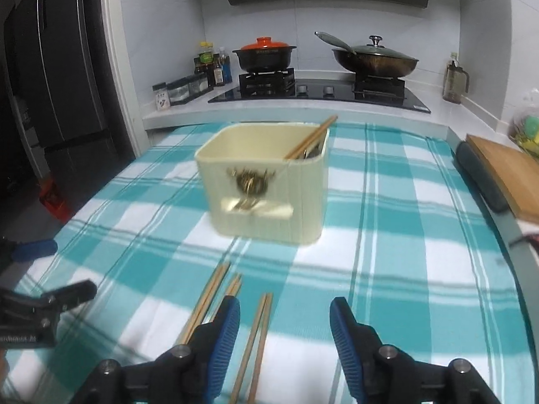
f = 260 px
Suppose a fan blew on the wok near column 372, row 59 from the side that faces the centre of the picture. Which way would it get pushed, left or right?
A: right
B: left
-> A: right
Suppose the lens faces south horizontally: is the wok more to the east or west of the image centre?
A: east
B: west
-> B: west
